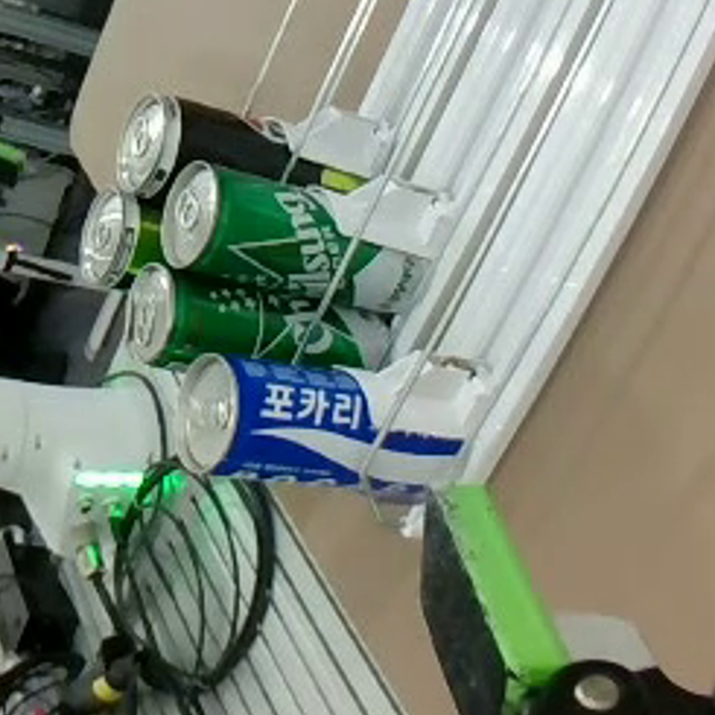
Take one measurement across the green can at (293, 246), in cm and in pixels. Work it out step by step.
True span ≈ 5.2 cm
Opposite edges: (282, 294), (308, 190)
Span in pixels = √((308 - 282)² + (294 - 190)²) = 107 px
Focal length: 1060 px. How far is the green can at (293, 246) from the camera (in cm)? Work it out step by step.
Distance = focal length × true span / span in pixels = 1060 × 5.2 / 107 = 51.5 cm
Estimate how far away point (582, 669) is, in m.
0.10
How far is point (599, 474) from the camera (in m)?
0.43
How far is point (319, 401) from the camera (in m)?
0.45
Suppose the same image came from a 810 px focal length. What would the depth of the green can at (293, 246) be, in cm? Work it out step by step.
Distance = focal length × true span / span in pixels = 810 × 5.2 / 107 = 39.4 cm
